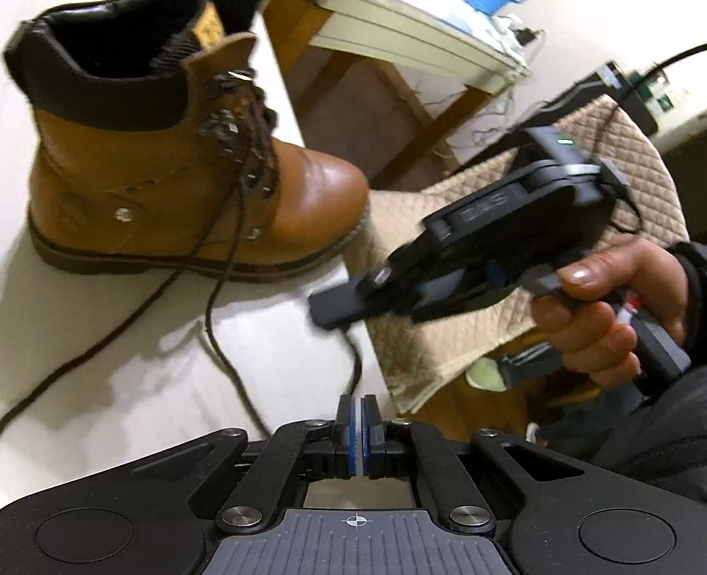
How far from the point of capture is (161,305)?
233 millimetres

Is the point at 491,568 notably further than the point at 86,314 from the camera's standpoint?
No

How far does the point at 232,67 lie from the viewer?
0.14m

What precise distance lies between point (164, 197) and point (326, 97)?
1.56 m

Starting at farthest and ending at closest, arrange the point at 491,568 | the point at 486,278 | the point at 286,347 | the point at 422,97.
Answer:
the point at 422,97 > the point at 286,347 > the point at 486,278 > the point at 491,568

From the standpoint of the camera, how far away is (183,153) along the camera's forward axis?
160 mm

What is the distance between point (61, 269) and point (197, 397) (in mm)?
124

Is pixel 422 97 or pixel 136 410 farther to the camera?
pixel 422 97

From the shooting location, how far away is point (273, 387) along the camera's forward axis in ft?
0.84

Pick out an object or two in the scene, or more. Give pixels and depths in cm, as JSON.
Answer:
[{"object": "white worktop", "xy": [95, 361], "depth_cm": 19.1}, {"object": "boot", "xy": [189, 175], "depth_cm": 17.6}]

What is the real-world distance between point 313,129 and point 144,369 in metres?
1.35

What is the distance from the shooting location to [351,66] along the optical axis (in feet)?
5.66

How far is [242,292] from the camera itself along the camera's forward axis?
0.904 ft

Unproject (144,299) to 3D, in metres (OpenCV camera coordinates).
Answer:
(-0.137, 0.006, 0.227)

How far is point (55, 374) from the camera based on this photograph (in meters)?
0.17

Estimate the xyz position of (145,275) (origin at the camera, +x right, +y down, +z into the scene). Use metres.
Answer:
(-0.139, -0.009, 0.233)

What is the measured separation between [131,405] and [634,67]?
1.65 meters

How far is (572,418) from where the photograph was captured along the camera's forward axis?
130.3 cm
